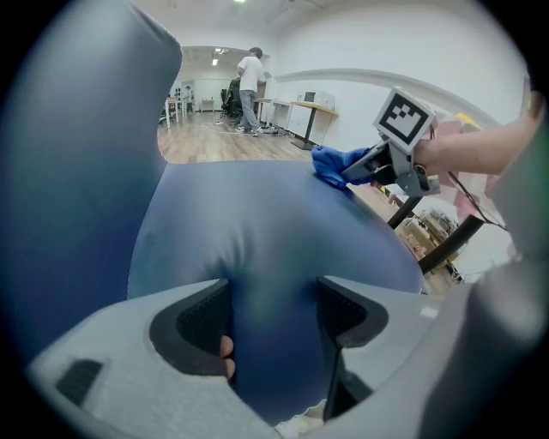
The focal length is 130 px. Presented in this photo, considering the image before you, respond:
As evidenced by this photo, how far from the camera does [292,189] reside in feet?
0.714

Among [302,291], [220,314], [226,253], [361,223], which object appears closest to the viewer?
[220,314]

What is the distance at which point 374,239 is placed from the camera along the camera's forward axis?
163 millimetres

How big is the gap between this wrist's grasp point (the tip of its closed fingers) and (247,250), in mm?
42

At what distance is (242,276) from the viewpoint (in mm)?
95

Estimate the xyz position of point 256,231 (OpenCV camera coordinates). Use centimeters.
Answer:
(-2.1, 1.6, 14.0)

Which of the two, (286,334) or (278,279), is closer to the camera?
(286,334)

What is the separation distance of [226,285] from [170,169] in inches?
9.68

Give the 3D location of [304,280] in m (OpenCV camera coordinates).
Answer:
(0.025, 0.053, 0.099)

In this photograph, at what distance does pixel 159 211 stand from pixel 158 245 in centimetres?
5.2

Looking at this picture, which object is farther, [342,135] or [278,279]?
[342,135]

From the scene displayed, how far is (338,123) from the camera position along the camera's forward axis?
5.712ft

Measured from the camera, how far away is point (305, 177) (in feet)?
0.865

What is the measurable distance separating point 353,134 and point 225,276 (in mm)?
2335

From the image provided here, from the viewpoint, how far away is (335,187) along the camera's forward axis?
26.0 centimetres

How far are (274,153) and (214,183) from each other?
1.627 meters

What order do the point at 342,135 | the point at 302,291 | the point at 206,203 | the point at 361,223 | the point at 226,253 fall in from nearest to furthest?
the point at 302,291, the point at 226,253, the point at 206,203, the point at 361,223, the point at 342,135

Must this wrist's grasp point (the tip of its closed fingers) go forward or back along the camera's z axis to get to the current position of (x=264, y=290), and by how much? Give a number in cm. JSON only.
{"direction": "back", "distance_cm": 2.0}

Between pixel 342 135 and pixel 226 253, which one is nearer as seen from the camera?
pixel 226 253

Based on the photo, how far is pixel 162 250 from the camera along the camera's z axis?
0.326ft

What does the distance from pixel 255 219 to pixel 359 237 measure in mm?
144

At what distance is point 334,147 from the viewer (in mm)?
1962

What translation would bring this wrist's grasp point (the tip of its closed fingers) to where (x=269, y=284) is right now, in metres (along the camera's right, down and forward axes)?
(-0.012, 0.000, -0.016)

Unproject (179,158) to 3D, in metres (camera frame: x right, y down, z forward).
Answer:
(-1.028, -0.630, 1.143)

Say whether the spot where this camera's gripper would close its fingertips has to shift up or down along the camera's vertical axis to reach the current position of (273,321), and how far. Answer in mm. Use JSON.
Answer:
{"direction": "down", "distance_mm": 20}

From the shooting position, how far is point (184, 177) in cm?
18.8

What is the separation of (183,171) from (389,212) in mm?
1795
